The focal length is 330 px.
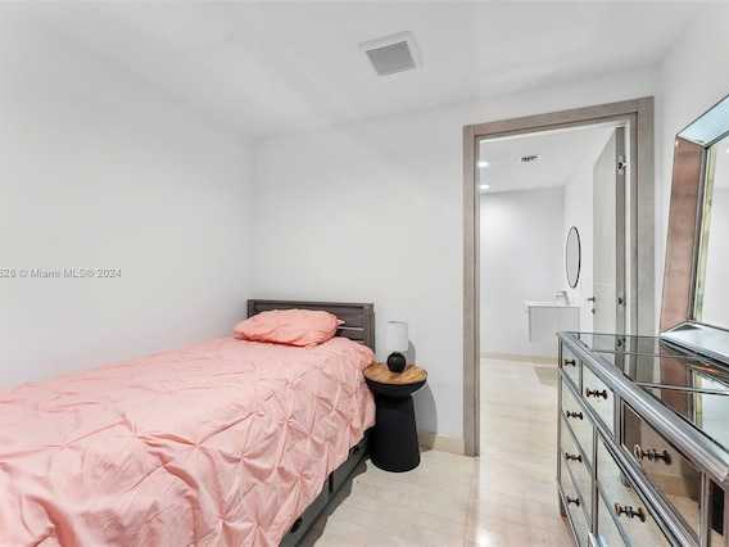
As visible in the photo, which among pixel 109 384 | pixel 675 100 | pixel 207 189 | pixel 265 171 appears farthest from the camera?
pixel 265 171

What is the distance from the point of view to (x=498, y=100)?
2243mm

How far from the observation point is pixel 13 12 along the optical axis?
152 centimetres

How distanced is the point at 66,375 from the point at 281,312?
125 cm

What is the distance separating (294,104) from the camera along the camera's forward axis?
7.84ft

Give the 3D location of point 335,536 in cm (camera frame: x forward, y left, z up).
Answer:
(156, 14, -125)

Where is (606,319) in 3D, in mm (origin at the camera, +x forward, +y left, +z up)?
(2295, -1708, -322)

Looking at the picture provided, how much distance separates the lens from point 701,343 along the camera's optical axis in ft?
4.31

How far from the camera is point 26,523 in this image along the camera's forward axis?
2.26ft

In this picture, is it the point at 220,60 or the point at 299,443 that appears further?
the point at 220,60

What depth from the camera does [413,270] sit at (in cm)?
245

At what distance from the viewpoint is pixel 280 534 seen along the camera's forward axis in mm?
1204

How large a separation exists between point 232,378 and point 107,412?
473 mm

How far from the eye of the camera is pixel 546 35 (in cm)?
168

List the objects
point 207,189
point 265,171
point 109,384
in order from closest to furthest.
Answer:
1. point 109,384
2. point 207,189
3. point 265,171

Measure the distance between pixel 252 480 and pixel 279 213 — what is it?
2.22m

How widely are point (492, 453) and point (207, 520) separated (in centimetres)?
196

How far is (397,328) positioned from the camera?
2233 mm

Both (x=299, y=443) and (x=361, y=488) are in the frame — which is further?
(x=361, y=488)

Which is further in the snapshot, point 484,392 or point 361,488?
point 484,392

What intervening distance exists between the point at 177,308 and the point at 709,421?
8.54 feet

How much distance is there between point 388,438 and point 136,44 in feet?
8.88

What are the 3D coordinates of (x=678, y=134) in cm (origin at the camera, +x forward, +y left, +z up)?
(154, -149, 66)
